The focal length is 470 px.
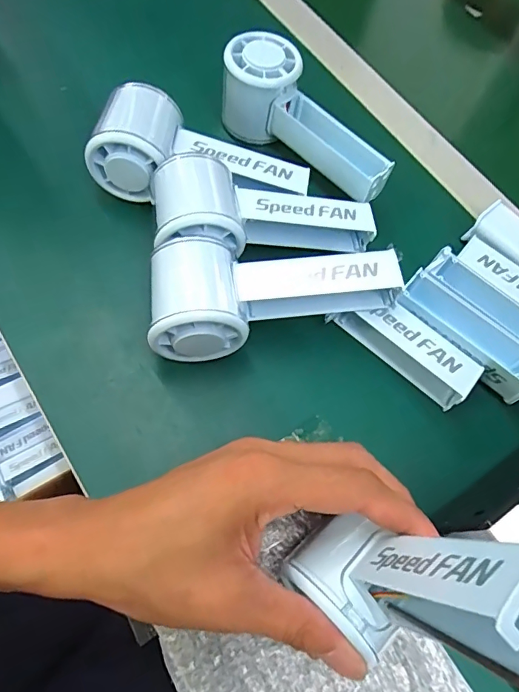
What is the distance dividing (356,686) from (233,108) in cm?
38.9

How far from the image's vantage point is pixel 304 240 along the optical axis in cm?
33.3

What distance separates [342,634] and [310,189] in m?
0.275

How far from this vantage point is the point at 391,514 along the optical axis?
0.662ft

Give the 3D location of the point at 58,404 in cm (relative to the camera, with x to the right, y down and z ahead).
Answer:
(-11.9, 3.5, 28.1)

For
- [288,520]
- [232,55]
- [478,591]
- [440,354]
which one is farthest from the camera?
[232,55]

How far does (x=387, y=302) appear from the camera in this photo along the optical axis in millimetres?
298

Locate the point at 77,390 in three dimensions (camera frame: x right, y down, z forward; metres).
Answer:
(-0.110, 0.027, 0.285)

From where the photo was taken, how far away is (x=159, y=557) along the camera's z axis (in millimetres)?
194

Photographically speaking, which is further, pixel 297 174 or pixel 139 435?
pixel 297 174

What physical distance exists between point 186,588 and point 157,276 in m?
0.168

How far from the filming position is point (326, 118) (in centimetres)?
36.7

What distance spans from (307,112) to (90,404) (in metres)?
0.270

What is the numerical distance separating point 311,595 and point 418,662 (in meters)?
0.089

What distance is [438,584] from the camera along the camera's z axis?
0.198 meters

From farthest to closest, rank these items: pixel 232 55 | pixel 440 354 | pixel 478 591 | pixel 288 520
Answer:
pixel 232 55 → pixel 440 354 → pixel 288 520 → pixel 478 591

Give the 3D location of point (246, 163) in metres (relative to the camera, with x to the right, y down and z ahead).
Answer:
(-0.009, -0.130, 0.336)

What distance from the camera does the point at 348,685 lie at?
238 mm

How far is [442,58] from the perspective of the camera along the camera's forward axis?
1.559 metres

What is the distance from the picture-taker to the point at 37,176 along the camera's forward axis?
1.304 ft

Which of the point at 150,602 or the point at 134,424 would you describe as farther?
the point at 134,424

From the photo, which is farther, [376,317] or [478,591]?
[376,317]

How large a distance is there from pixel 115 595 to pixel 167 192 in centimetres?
24.0
